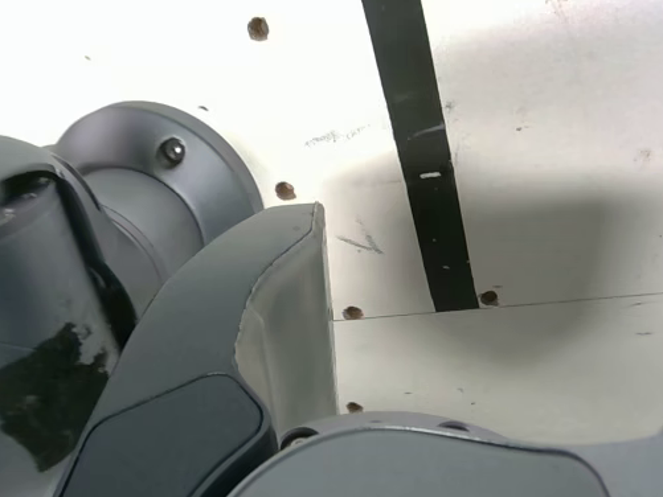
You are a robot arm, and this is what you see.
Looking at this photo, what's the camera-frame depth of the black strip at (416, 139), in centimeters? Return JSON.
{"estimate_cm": 20.4}
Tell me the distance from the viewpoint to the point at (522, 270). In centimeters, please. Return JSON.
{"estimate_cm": 22.4}
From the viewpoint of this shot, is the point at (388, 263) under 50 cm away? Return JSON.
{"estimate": true}
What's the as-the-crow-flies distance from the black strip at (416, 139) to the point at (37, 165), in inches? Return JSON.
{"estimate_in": 5.2}
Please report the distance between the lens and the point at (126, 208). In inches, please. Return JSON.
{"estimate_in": 7.6}
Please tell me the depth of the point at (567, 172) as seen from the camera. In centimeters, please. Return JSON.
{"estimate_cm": 19.9}
